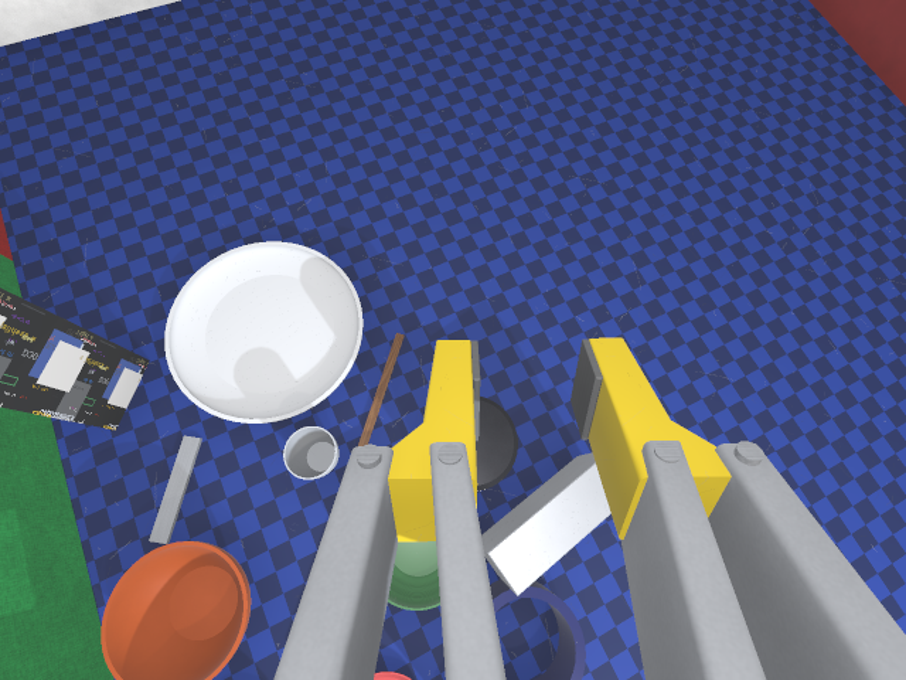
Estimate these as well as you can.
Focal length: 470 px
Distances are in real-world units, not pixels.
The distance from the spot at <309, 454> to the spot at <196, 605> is 15 centimeters.
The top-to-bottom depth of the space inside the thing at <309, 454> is 5 centimeters.
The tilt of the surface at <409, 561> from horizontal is 0°.
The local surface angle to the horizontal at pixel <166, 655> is 59°.
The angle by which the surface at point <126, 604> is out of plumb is 17°.
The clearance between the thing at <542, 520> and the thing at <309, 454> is 14 centimeters.
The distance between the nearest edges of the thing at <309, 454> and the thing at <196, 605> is 8 centimeters.
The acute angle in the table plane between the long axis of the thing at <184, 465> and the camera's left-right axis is 81°.
